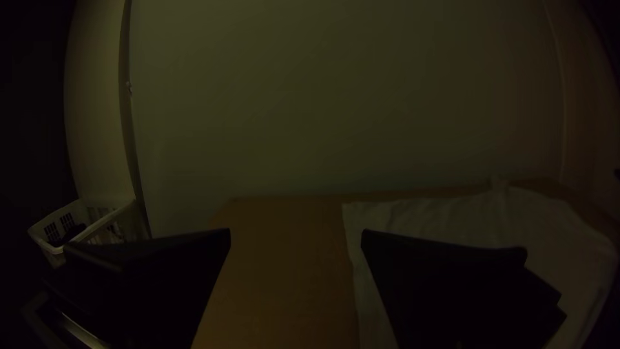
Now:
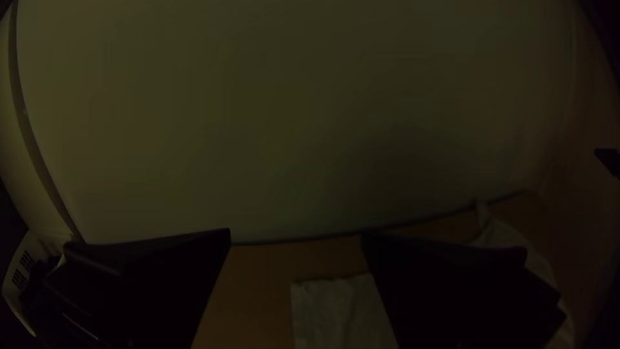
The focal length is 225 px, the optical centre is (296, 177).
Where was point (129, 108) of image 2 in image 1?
[238, 76]
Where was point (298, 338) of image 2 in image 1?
[346, 231]
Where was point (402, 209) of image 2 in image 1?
[426, 169]
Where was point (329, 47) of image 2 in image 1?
[360, 49]
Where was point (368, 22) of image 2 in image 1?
[380, 36]
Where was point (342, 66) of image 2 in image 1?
[369, 60]
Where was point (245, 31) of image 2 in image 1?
[315, 39]
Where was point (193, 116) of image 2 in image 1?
[282, 83]
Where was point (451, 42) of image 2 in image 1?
[434, 43]
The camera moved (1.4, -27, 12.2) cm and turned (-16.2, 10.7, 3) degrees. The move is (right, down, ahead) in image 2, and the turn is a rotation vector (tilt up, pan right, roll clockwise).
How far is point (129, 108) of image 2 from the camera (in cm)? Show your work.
In image 1: (238, 76)
Lens distortion: too large to triangulate
Depth by eye ≈ 26.7 cm
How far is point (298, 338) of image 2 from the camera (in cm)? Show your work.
In image 1: (346, 231)
Lens distortion: too large to triangulate
Depth by eye ≈ 28.0 cm
